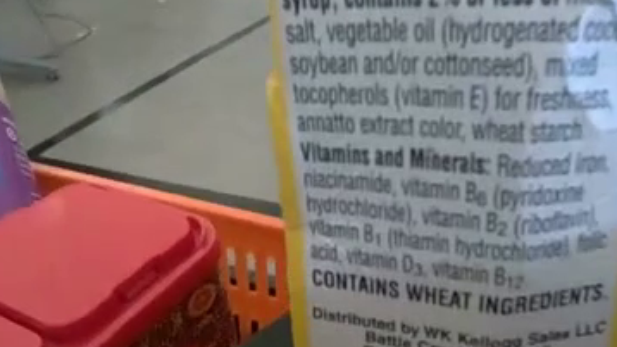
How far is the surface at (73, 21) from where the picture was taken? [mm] 3498
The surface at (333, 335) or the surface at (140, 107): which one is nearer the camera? surface at (333, 335)
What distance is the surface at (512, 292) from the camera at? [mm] 58
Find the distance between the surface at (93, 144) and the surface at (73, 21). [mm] 1627
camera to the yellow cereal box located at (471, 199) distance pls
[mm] 56
